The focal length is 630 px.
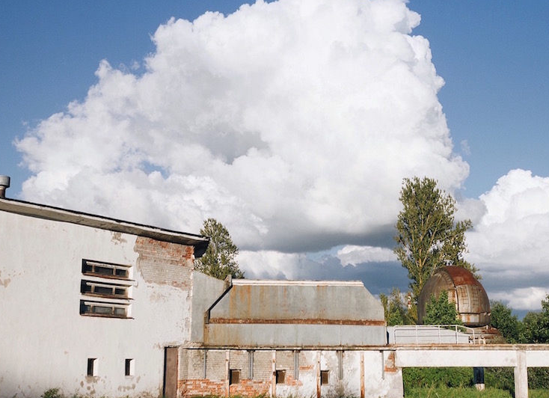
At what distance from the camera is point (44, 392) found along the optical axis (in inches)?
942

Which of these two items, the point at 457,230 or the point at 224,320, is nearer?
the point at 224,320

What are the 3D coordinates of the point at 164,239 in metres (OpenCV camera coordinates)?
(-4.92, 1.82, 28.52)

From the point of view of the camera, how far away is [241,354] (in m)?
28.6

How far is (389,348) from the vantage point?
28.6 meters

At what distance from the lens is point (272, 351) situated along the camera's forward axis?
2857cm

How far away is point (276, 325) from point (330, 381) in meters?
3.52

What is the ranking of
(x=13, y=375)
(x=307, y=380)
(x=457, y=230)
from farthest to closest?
1. (x=457, y=230)
2. (x=307, y=380)
3. (x=13, y=375)

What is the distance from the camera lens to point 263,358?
93.6ft

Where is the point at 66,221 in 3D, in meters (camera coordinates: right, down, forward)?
(-8.20, 0.87, 25.39)

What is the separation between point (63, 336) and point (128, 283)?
3.43 m

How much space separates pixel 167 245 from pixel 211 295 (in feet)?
10.7

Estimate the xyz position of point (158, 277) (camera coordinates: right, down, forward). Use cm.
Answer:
(-508, 347, 2814)

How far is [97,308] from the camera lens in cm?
2621

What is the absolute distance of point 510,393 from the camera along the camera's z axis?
33.6 metres

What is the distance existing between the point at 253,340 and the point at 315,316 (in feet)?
10.1

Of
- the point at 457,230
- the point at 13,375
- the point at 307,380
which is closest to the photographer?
the point at 13,375

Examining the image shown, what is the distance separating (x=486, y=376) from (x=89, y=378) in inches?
1010

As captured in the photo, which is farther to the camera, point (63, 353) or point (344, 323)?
point (344, 323)

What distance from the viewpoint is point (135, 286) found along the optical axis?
89.3 ft

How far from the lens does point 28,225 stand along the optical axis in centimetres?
2436

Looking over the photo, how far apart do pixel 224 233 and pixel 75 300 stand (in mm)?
27560
